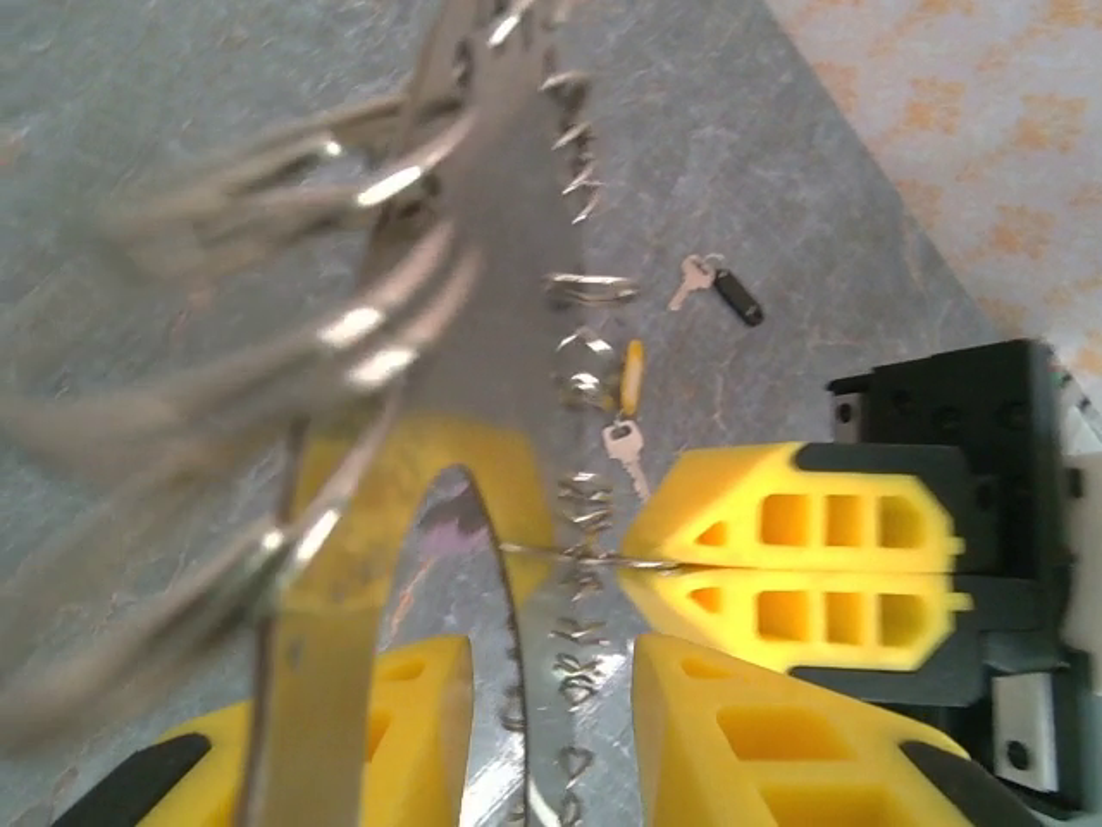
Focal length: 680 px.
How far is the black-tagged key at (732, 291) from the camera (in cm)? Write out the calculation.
Actual span ≈ 4.8 cm
Edges: (716, 271), (759, 322)
Span in pixels = √((759 - 716)² + (322 - 271)²) = 67 px
Depth = focal length × actual span / span in pixels = 680 × 4.8 / 67 = 48.7 cm
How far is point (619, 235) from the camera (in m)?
0.453
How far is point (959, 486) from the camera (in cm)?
13.8
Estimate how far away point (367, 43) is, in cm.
40.8
